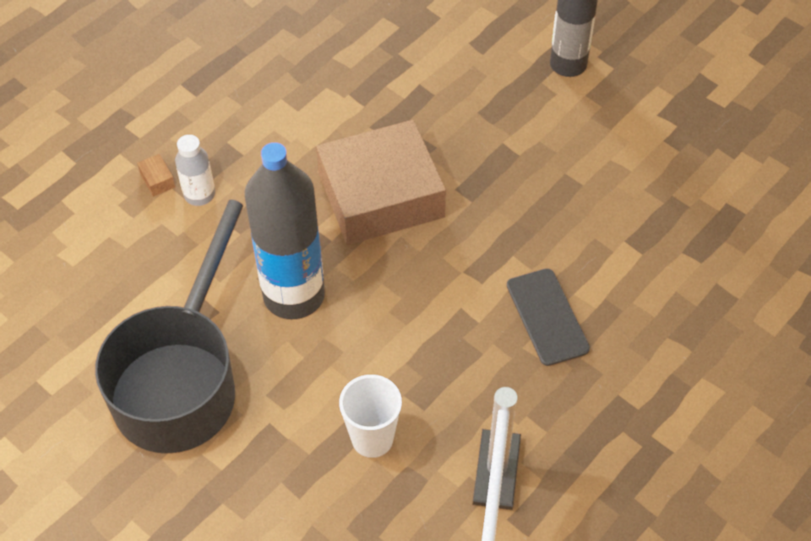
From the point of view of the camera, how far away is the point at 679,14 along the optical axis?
2108 mm

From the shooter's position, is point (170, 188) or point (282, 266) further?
point (170, 188)

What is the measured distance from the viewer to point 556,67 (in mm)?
2028

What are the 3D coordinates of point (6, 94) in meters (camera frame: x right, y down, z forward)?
(-0.628, -0.277, 2.019)

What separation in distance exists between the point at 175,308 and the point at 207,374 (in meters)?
0.108

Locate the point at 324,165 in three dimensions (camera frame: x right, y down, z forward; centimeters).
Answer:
(-11.6, -15.2, 185.0)

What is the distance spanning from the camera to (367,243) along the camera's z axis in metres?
1.854

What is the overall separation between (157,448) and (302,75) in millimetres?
678

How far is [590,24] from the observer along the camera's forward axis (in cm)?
194.8

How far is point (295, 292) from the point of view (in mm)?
1725

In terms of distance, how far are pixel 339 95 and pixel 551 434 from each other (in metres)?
0.661

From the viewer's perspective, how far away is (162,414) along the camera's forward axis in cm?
169.6

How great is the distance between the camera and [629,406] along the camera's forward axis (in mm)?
1703

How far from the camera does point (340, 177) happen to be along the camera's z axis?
1.837 meters

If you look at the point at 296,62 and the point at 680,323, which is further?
the point at 296,62

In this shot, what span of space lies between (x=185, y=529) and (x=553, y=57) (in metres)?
0.929

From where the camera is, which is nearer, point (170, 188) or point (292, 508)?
point (292, 508)
